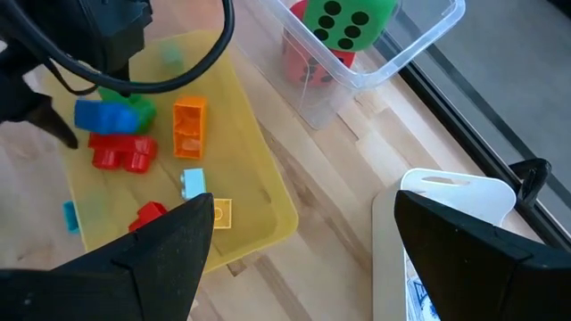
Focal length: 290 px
Width-wise, the orange block @ (189, 108) comes in at 33mm.
Physically, the orange block @ (189, 108) is about 70mm in length.
Taking depth into account, the blue block @ (103, 117) and the light-blue block @ (193, 175) are 107mm apart.
Edge to edge, the blue block @ (103, 117) spans 33mm.
As far as I can tell, the green block @ (345, 22) is 291mm from the camera.
